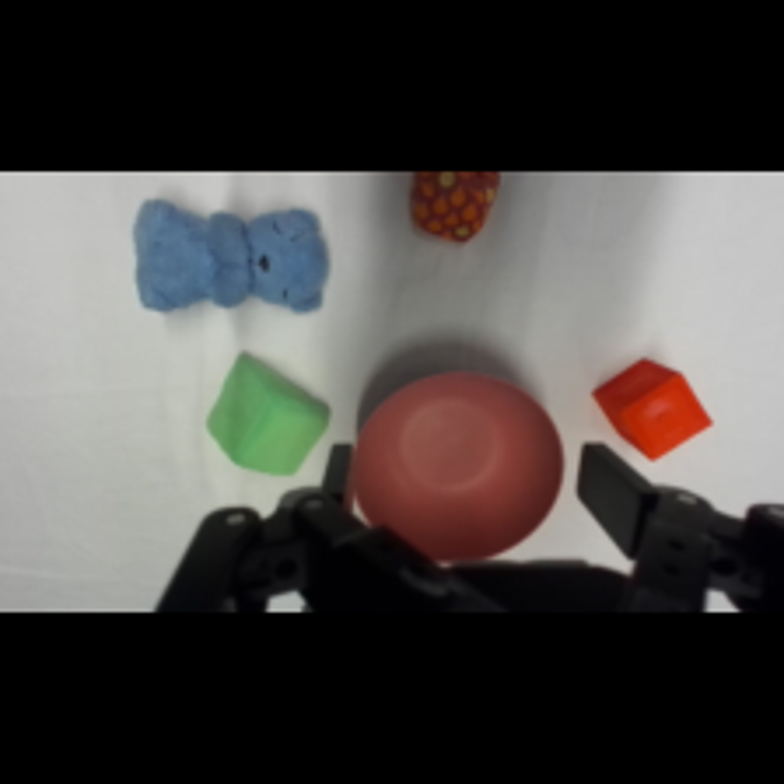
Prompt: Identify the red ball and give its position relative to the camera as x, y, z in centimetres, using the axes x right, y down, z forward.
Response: (4.5, -14.0, 30.2)

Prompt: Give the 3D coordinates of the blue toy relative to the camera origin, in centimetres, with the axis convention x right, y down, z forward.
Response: (-11.7, -10.2, 30.9)

